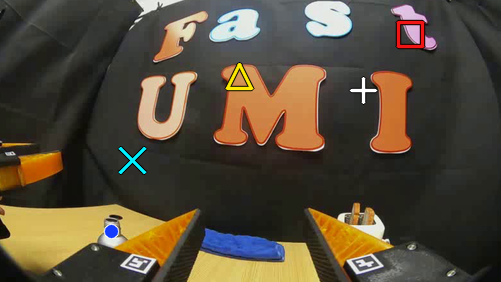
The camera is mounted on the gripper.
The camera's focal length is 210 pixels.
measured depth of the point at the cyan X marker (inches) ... 31.8
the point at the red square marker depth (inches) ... 20.4
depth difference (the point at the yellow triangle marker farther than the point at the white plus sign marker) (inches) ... 5.6
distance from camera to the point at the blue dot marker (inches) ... 9.2
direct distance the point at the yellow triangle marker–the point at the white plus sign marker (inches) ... 17.4
